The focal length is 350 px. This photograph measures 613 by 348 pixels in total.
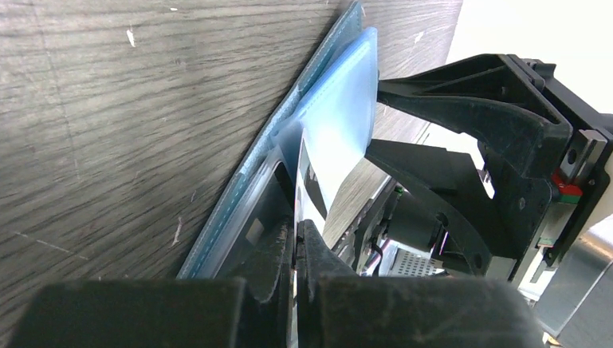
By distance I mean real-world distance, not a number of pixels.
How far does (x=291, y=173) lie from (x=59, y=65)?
98mm

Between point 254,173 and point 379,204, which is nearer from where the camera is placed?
point 254,173

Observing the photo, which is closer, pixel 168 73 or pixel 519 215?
pixel 168 73

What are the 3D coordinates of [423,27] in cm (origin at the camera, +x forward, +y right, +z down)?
(34.0, 11.4, -14.3)

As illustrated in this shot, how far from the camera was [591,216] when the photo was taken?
0.453 feet

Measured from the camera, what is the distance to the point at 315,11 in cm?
14.0

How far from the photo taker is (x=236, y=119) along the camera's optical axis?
115 mm

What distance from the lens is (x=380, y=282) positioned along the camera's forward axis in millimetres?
34

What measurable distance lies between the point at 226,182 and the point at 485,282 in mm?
99

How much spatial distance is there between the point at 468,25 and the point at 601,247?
1.874 feet

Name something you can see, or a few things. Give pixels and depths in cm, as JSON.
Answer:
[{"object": "card", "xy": [316, 185], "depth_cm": 17.6}]

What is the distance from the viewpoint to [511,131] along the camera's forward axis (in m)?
0.147

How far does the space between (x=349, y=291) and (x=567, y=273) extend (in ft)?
0.318

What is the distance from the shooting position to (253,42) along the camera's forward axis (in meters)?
0.112

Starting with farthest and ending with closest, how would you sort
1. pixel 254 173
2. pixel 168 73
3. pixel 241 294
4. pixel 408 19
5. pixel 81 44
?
pixel 408 19 → pixel 254 173 → pixel 168 73 → pixel 81 44 → pixel 241 294

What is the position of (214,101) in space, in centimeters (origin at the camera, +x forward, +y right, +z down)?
(10.3, -2.8, -2.2)

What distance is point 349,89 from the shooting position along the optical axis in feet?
0.547

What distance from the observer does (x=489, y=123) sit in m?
0.158
